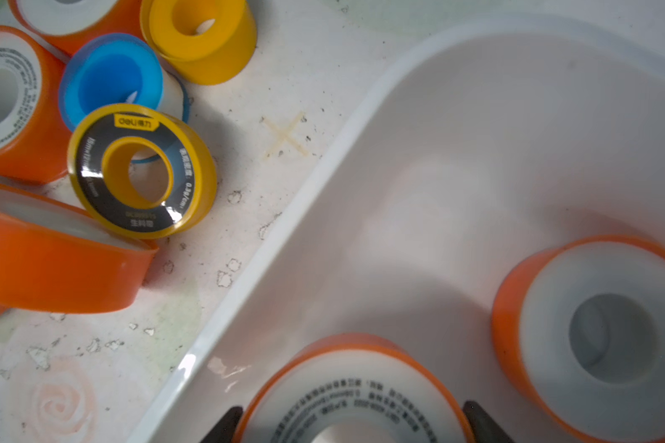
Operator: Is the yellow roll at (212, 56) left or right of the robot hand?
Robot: Left.
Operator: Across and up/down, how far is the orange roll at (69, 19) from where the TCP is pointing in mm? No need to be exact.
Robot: 145 millimeters left, then 124 millimeters up.
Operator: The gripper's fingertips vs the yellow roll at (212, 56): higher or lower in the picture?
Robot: Lower.
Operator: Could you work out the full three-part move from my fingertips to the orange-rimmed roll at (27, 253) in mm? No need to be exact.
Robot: 105 millimeters left, then 47 millimeters up, then 19 millimeters forward.
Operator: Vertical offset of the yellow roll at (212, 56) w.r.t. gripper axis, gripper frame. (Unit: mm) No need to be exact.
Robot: 108 millimeters up.
